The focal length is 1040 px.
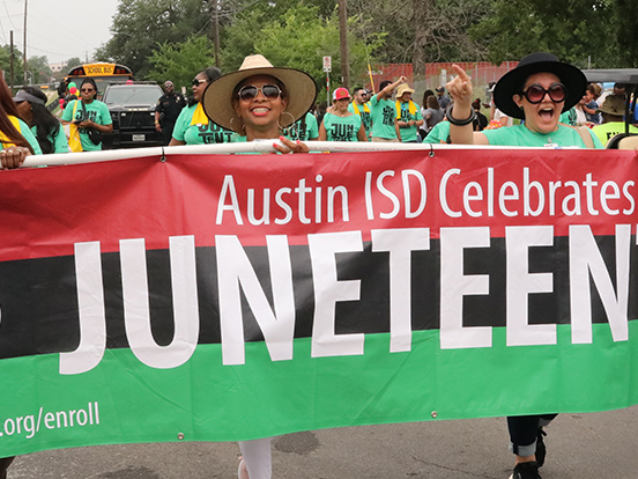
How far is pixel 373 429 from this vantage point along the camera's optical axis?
18.1ft

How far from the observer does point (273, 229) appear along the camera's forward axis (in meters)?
3.74

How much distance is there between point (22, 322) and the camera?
11.8ft

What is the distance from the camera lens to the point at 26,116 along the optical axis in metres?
7.96

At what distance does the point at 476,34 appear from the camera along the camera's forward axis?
31620mm

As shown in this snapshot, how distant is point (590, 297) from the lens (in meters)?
4.07

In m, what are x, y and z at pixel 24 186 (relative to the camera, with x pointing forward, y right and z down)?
(3.57, -1.01, -0.18)

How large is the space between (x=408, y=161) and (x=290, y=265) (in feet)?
1.97

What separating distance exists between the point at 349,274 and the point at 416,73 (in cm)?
4544

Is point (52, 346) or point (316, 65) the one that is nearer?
point (52, 346)

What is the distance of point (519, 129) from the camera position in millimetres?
4456

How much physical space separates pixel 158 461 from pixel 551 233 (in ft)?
7.40

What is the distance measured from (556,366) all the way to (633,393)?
38 centimetres

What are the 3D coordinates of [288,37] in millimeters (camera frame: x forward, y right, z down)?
(47520, -1399, -9245)

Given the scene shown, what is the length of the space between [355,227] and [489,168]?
0.58m

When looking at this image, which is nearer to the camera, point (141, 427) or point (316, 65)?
point (141, 427)

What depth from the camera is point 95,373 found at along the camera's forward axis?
364cm

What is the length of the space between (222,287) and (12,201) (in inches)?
30.6

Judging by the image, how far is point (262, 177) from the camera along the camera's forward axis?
3.74 metres

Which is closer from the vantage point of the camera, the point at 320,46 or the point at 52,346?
the point at 52,346

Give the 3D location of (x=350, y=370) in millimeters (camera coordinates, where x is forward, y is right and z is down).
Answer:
(3838, 118, 486)
